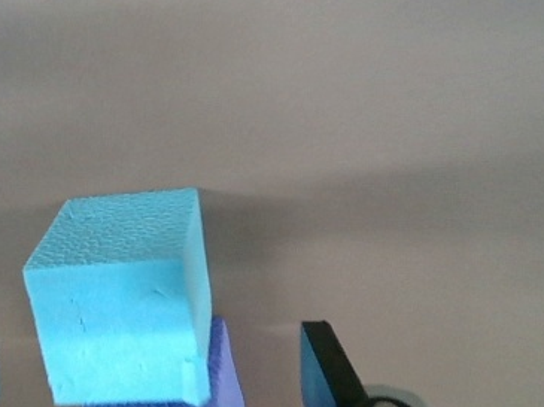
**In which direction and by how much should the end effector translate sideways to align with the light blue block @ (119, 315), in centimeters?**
Left: 1.3 centimeters

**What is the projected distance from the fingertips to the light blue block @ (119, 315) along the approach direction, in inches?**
1.6 inches

